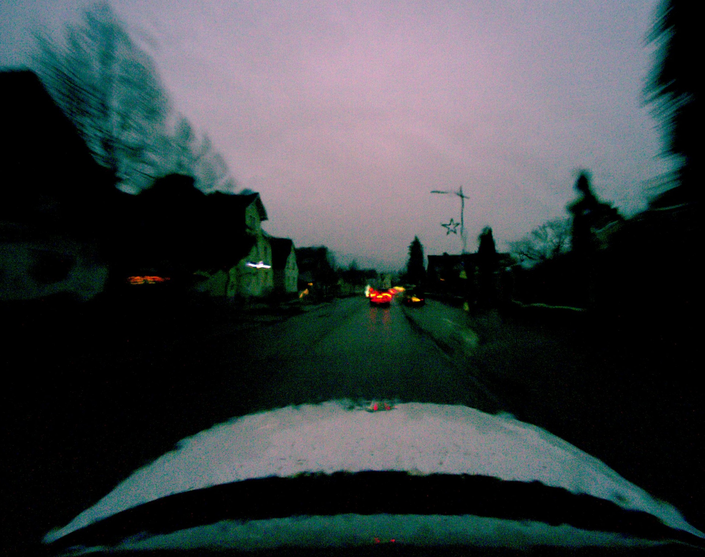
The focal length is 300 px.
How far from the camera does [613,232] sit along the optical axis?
34.5 feet

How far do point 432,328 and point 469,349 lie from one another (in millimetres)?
4215

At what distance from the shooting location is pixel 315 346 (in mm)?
8273

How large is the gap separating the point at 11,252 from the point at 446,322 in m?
18.2

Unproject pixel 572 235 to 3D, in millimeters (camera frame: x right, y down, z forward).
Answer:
(7866, -1506, 10612)

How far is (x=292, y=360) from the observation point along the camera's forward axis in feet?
22.0

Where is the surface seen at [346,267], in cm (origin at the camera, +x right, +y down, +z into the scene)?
(-149, -240, 7090)

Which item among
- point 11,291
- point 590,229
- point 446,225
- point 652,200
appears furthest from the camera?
point 446,225

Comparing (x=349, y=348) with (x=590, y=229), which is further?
(x=590, y=229)

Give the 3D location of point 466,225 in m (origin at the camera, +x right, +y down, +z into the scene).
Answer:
(8.00, -3.70, 21.19)

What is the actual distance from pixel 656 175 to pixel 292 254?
50.6m

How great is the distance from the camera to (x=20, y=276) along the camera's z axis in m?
13.4

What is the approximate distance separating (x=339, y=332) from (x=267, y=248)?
33550mm

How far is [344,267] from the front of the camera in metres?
70.7

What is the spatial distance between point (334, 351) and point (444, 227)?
53.9 feet

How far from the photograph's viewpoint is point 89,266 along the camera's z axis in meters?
16.5

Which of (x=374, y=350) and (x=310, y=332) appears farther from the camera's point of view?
(x=310, y=332)

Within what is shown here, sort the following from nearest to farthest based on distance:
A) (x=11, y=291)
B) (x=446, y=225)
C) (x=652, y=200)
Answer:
(x=652, y=200) < (x=11, y=291) < (x=446, y=225)

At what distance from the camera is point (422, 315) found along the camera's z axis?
16.7m

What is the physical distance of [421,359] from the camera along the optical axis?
21.4 feet

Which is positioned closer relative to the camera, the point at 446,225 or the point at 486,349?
the point at 486,349

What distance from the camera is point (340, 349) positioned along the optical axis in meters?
7.74

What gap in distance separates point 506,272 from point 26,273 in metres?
21.6
